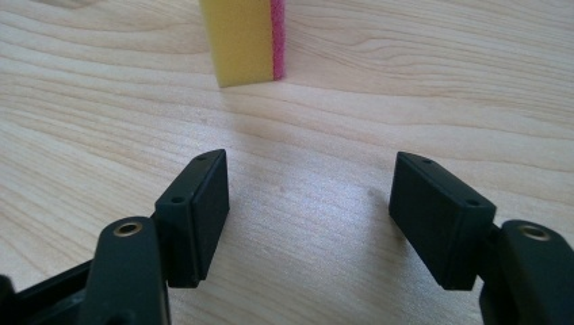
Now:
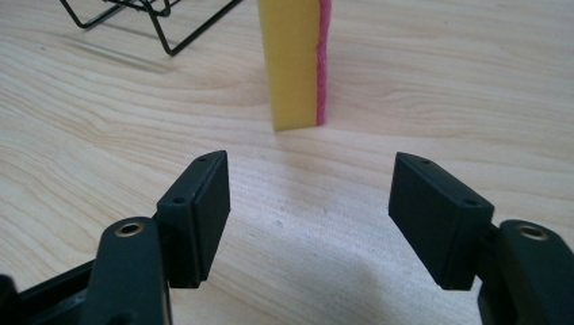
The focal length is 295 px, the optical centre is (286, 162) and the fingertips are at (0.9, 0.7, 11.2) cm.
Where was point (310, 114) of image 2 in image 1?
[265, 69]
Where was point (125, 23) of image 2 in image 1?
out of view
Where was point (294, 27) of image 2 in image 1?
out of view
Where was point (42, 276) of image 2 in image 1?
out of view
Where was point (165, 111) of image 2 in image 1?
[75, 59]
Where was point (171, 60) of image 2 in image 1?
out of view
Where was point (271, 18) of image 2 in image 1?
out of view
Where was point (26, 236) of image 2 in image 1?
out of view
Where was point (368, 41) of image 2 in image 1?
out of view
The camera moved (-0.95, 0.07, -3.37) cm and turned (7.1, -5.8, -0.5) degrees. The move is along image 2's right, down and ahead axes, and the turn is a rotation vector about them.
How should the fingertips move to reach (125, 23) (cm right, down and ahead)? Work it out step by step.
Match in image 1: out of view, so can't triangulate
Depth ≈ 26.8 cm
Right of the camera ≈ -14.8 cm
Down from the camera ≈ -12.7 cm
From the fingertips = (right, down, depth) − fingertips = (-14.8, -12.7, 26.8) − (0.9, 0.7, 11.2) = (-15.7, -13.4, 15.6) cm
Between the fingers? no
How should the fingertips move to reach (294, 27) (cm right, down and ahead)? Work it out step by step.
Match in image 1: out of view, so can't triangulate
Depth ≈ 12.3 cm
Right of the camera = (x − centre x) × depth ÷ focal length = (294 − 286) × 12.3 ÷ 295 = 0.3 cm
Down from the camera = (y − centre y) × depth ÷ focal length = (27 − 162) × 12.3 ÷ 295 = -5.6 cm
From the fingertips = (right, down, depth) − fingertips = (0.3, -5.6, 12.3) − (0.9, 0.7, 11.2) = (-0.6, -6.3, 1.1) cm
Between the fingers? no
